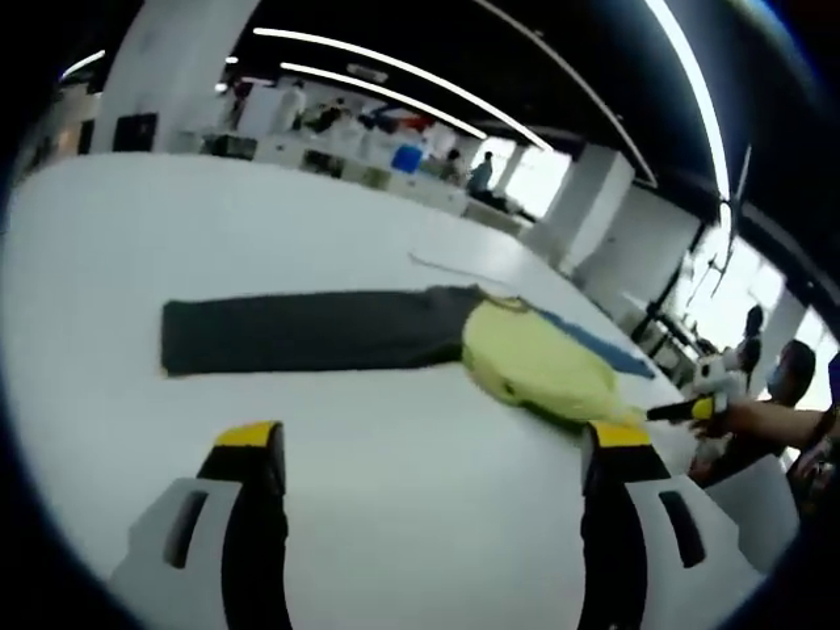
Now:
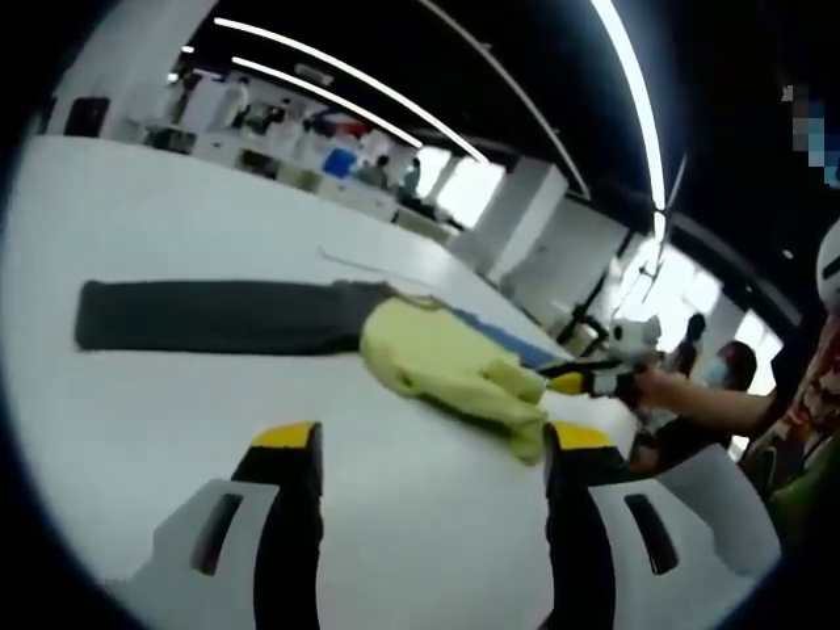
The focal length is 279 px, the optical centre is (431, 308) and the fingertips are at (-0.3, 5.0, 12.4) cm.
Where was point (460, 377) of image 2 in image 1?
[557, 382]
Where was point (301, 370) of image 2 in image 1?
[408, 384]
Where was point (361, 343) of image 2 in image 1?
[464, 352]
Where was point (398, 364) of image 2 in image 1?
[500, 372]
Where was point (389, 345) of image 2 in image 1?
[490, 354]
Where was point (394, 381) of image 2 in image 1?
[498, 390]
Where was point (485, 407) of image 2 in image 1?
[583, 413]
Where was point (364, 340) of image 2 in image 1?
[466, 349]
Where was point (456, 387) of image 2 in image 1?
[555, 393]
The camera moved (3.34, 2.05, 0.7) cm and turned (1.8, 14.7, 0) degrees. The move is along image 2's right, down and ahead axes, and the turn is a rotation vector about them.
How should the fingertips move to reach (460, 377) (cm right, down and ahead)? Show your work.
In image 1: (557, 382)
Lens distortion: too large to triangulate
Estimated depth ≈ 29.1 cm
Right of the camera ≈ 3.1 cm
Down from the camera ≈ 7.4 cm
From the fingertips = (right, down, depth) - fingertips = (3.1, 7.4, 29.1) - (-0.3, 5.0, 12.4) = (3.4, 2.4, 16.7) cm
Would the fingertips close on that exact spot? no
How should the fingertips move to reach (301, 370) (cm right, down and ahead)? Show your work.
In image 1: (408, 384)
Lens distortion: too large to triangulate
Estimated depth ≈ 22.2 cm
Right of the camera ≈ -11.4 cm
Down from the camera ≈ 5.5 cm
From the fingertips = (right, down, depth) - fingertips = (-11.4, 5.5, 22.2) - (-0.3, 5.0, 12.4) = (-11.1, 0.5, 9.8) cm
Would the fingertips close on that exact spot? no
